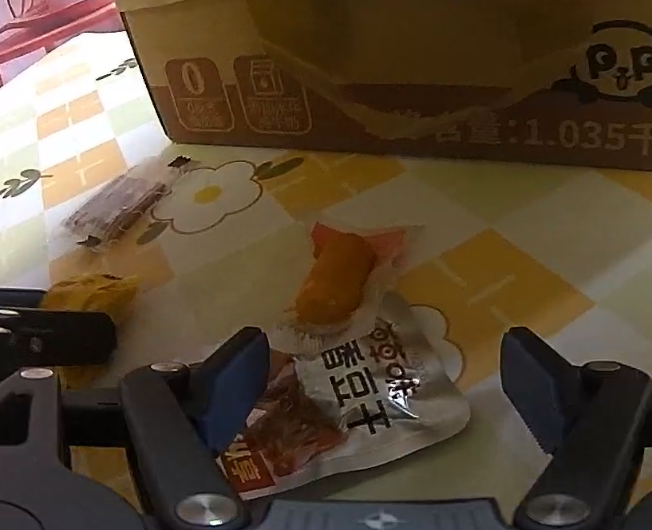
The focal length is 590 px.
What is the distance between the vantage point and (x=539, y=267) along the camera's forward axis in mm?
201

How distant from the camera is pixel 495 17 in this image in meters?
0.200

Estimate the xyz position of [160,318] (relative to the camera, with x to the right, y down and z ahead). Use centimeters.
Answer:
(-6.5, 2.2, 22.7)

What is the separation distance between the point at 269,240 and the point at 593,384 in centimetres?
17.5

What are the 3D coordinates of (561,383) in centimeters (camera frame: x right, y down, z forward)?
(4.0, 2.1, 9.6)

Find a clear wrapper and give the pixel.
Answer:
(338,282)

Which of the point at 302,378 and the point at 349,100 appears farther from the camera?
the point at 349,100

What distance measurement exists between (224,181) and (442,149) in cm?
10.9

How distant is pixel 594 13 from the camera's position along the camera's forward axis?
18.7 centimetres

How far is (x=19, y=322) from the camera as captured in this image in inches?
7.12

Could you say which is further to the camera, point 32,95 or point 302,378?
point 32,95

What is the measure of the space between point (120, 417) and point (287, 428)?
0.092 meters

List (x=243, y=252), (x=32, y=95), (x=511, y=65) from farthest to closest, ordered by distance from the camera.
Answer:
(x=32, y=95), (x=243, y=252), (x=511, y=65)

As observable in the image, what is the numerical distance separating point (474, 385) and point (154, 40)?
0.762 ft

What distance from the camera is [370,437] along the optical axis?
165 mm

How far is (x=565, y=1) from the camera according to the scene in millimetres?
175

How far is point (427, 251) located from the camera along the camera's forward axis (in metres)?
0.222

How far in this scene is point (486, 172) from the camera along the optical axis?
0.250 metres
